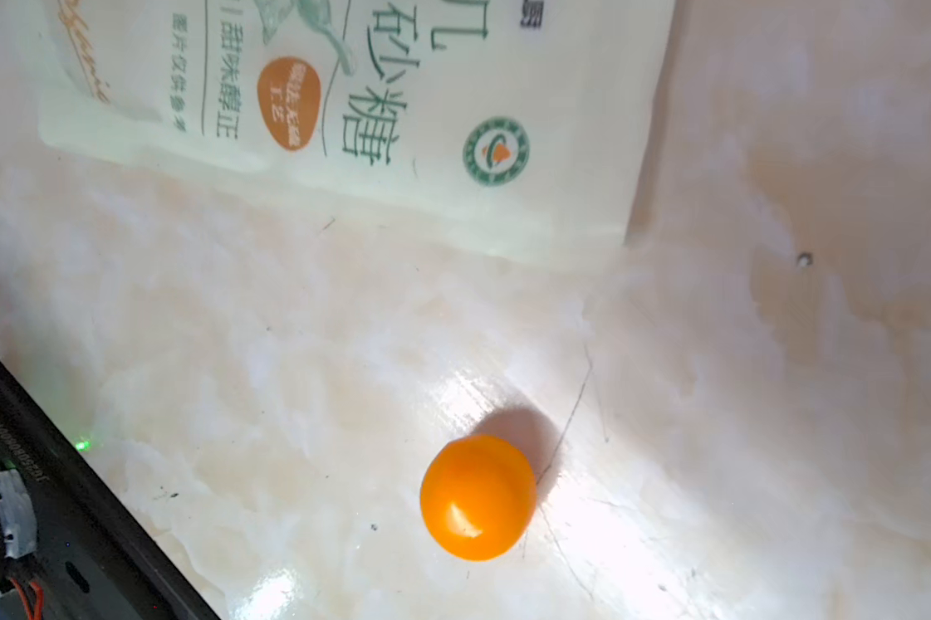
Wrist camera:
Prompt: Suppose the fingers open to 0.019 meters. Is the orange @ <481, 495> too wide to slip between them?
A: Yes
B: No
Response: A

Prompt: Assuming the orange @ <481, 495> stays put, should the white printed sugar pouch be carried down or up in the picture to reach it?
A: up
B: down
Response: B

